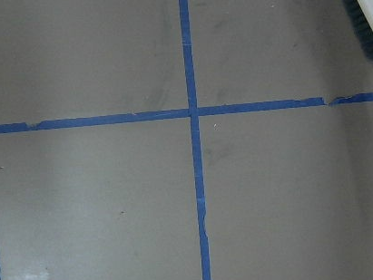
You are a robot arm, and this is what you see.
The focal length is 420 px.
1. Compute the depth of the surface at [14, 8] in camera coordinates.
I'd estimate 47.8 cm.
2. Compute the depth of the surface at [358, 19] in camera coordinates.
I'd estimate 48.5 cm.
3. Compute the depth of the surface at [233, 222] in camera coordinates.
I'd estimate 49.7 cm.
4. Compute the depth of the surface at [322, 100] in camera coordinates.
I'd estimate 49.0 cm.
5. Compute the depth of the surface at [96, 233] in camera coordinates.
I'd estimate 49.5 cm.
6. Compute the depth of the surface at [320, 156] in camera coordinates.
I'd estimate 49.3 cm.
